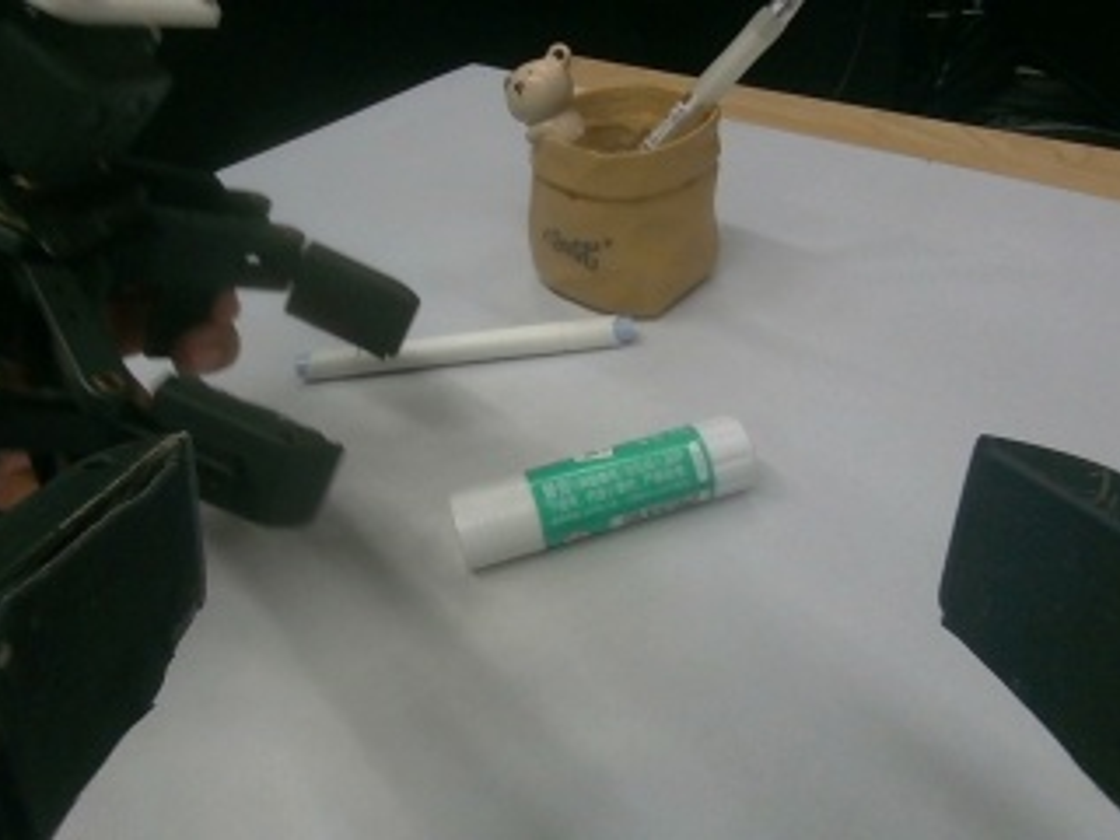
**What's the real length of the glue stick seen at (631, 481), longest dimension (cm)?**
9 centimetres

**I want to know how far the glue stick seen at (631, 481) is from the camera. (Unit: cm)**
23 centimetres

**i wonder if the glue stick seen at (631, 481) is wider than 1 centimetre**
yes

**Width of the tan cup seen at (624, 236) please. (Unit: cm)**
7 centimetres

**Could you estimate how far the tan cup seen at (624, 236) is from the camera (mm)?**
306 millimetres

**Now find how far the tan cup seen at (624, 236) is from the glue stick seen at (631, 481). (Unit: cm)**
12 centimetres

